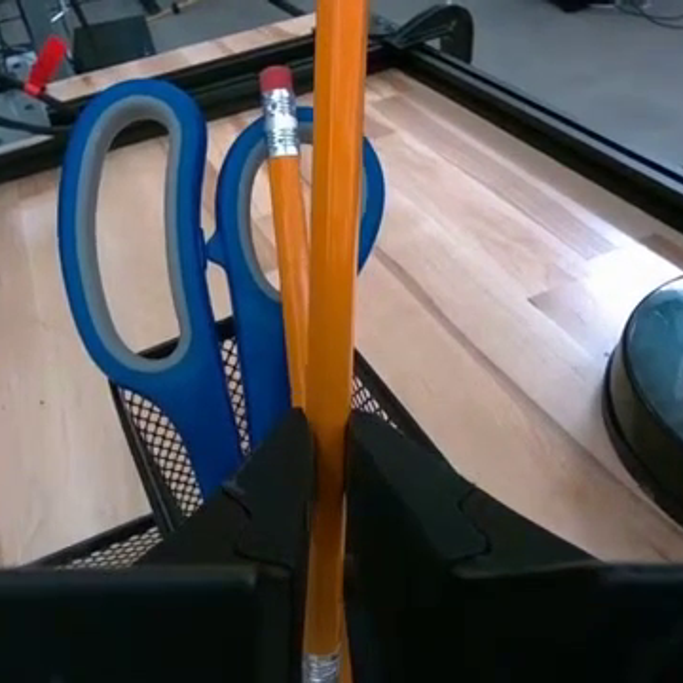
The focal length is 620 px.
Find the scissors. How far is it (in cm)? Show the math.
Position in the image: (179, 380)
Edges: (151, 80), (188, 454)
Span in the image = √((188 − 151)² + (454 − 80)²) = 376 px
Physical span ≈ 8.4 cm
Distance = focal length × physical span ÷ span in the image = 620 × 8.4 ÷ 376 = 13.9 cm
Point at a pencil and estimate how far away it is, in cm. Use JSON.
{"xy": [276, 84], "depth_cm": 13.1}
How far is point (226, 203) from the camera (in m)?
0.138
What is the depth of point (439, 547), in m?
0.064
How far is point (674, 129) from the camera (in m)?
1.985
